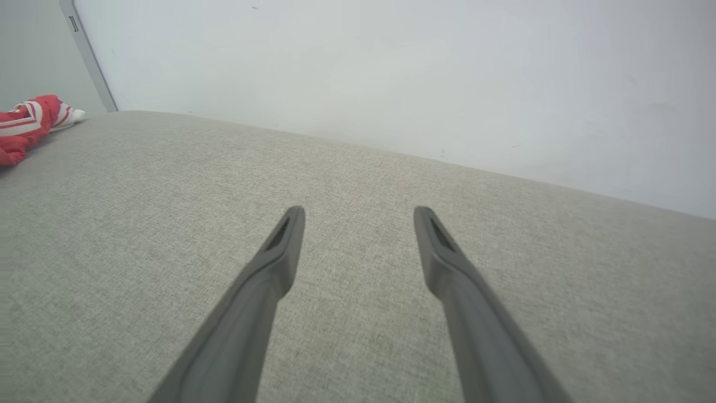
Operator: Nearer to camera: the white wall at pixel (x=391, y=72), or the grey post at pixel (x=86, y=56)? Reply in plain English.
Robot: That would be the white wall.
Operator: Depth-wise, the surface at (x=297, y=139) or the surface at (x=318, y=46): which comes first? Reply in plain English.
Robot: The surface at (x=297, y=139), it seems.
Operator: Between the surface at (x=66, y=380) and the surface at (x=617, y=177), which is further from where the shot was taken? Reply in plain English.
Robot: The surface at (x=617, y=177) is deeper.
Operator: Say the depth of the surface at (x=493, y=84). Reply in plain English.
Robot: 0.405 m.
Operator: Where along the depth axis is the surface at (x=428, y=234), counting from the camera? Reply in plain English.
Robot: Close to 0.089 m.
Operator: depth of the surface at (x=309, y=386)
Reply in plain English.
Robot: Its depth is about 0.122 m.
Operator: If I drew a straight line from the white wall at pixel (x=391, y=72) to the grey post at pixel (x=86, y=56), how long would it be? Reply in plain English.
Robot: Best guess: 0.871 m.
